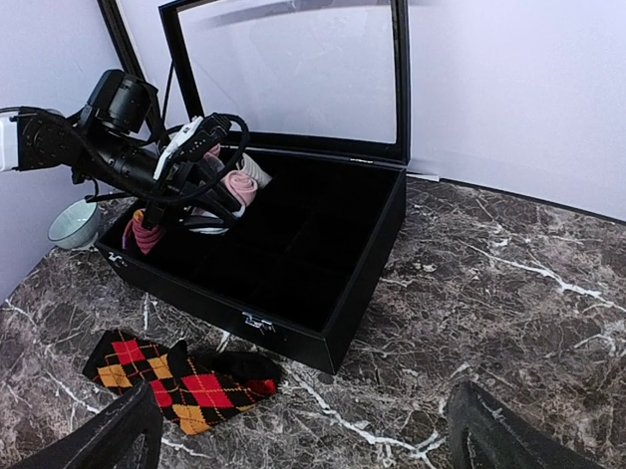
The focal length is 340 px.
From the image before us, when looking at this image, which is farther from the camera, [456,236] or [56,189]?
[56,189]

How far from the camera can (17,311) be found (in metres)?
0.434

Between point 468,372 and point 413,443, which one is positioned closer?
point 413,443

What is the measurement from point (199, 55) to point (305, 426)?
50.7 centimetres

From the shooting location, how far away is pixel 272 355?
1.101 ft

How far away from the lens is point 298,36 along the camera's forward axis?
1.227ft

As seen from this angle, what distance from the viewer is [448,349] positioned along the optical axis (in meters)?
0.308

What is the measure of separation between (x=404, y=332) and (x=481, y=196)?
0.823 feet

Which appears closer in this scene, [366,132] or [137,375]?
[137,375]

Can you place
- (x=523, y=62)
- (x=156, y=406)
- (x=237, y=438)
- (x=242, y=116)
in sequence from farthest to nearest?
(x=242, y=116) > (x=523, y=62) > (x=237, y=438) > (x=156, y=406)

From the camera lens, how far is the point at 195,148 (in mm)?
321

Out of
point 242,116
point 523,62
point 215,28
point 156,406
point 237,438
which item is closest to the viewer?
point 156,406

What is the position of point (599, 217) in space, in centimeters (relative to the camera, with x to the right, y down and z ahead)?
(42.7, -2.5, 38.5)

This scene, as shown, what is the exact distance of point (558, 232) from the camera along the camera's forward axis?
38.1cm

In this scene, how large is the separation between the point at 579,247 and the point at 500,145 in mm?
179

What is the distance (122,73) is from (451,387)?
46.6 cm

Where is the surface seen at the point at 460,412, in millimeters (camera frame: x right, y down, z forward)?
(46, 55, 89)

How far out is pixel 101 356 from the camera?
347mm

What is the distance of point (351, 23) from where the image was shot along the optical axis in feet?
1.107

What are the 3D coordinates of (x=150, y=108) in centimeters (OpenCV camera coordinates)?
(-18.5, -14.5, 34.1)

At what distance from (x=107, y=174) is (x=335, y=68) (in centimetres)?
29.5

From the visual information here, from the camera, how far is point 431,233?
16.58 inches

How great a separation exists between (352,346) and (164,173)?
0.862 feet
